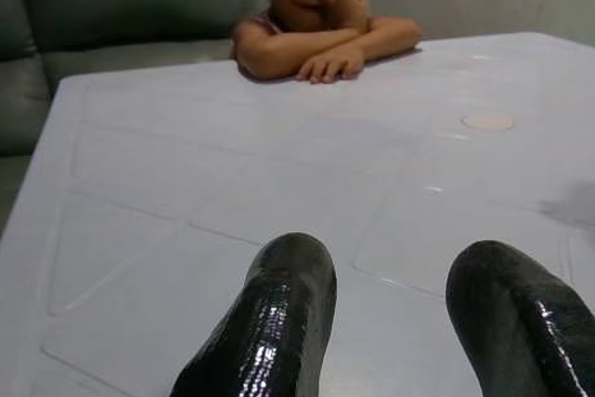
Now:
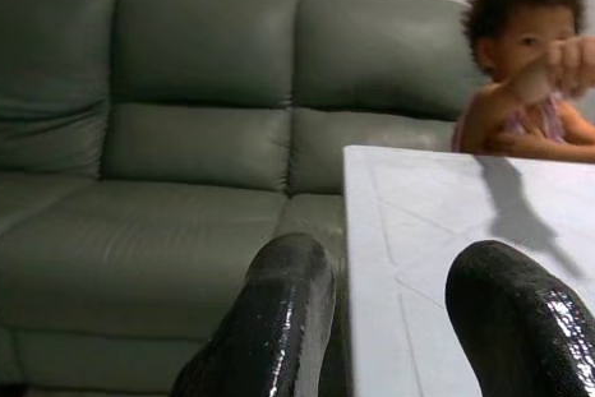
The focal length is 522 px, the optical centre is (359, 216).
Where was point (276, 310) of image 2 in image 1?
on the gripper
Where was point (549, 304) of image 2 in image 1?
on the gripper
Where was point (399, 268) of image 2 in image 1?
[79, 180]
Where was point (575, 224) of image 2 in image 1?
[288, 103]
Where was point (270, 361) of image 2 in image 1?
on the gripper
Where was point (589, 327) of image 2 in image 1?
on the gripper
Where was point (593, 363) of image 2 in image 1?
on the gripper
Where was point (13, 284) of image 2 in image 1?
out of view
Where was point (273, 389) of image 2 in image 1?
on the gripper
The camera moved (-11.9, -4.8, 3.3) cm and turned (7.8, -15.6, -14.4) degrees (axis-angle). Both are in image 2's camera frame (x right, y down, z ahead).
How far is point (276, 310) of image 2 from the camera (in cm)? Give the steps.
Same point in image 1: it moves with the camera, so can't triangulate
Depth by eye ≈ 7.1 cm
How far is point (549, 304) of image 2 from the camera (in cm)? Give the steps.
Same point in image 1: it moves with the camera, so can't triangulate
Depth by eye ≈ 7.2 cm
